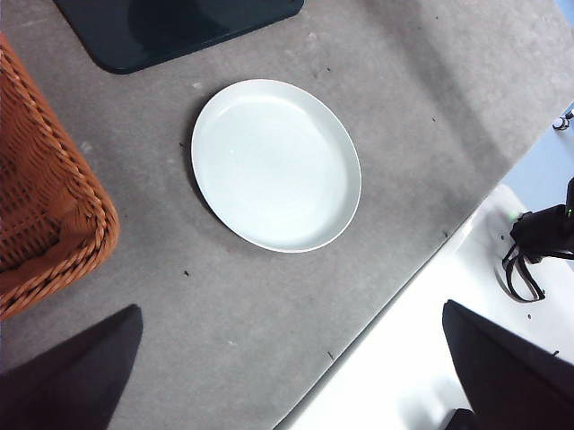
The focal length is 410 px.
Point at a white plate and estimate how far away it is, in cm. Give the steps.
Position in the image: (275, 165)
Endpoints: (210, 100), (342, 231)
Size in pixels = √((342 − 210)² + (231 − 100)²) = 186 px
Actual size ≈ 18.7 cm
Distance from the camera = focal length × actual size / size in pixels = 410 × 18.7 / 186 = 41.2 cm
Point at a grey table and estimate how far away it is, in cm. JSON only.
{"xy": [421, 152], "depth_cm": 52.8}
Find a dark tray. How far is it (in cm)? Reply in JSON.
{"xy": [179, 27], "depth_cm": 41.4}
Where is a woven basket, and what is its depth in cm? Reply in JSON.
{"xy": [40, 224], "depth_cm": 31.1}
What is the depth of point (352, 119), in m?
0.491
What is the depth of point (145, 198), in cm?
35.9
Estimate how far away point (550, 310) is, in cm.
55.0
